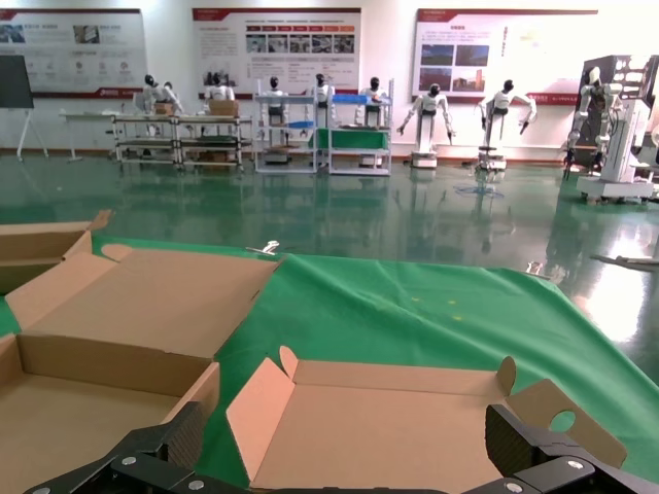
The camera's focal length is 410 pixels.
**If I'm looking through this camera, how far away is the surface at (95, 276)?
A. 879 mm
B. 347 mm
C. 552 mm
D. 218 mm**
C

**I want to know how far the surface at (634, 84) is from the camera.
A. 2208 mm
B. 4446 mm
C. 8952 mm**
B

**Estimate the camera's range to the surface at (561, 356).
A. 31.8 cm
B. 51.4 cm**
B

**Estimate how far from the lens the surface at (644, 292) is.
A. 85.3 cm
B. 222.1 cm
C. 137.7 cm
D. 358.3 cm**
B

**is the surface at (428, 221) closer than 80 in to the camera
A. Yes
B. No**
B

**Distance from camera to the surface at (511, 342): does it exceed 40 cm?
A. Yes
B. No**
A

